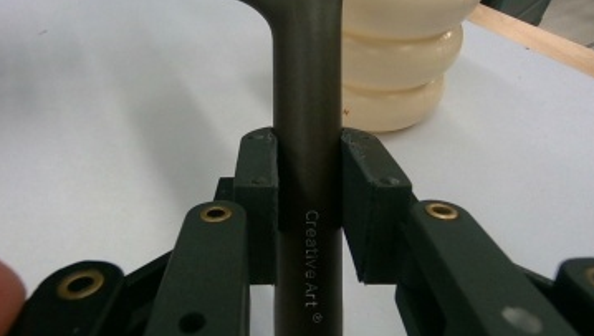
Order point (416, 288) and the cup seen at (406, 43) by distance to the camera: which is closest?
point (416, 288)

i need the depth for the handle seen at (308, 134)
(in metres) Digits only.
0.089

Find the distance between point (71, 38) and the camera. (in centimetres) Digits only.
31.5

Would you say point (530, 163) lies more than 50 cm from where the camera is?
No.

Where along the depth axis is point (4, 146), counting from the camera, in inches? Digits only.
8.6

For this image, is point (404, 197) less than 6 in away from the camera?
Yes.

